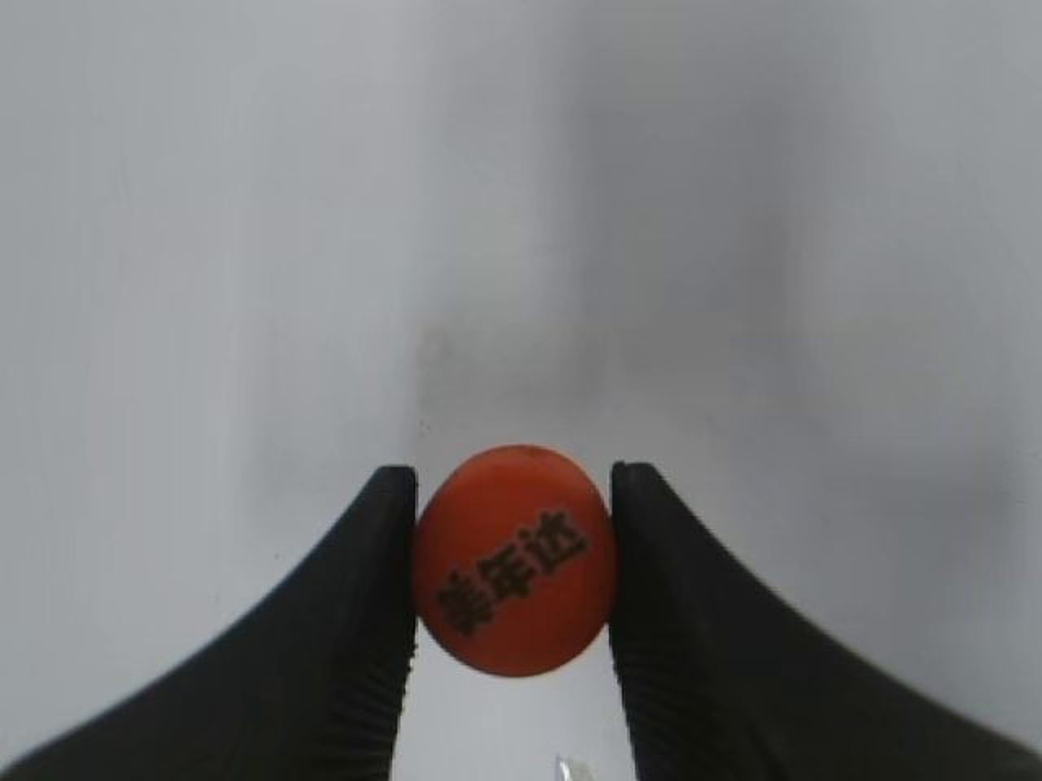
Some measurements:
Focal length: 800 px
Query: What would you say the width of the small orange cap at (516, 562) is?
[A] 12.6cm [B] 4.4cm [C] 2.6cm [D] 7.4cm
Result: C
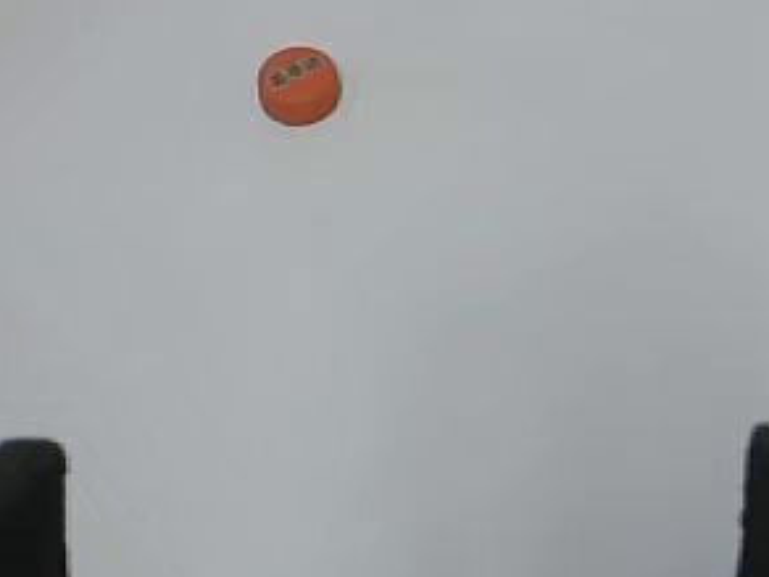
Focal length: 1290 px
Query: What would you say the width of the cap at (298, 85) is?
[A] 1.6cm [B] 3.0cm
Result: B
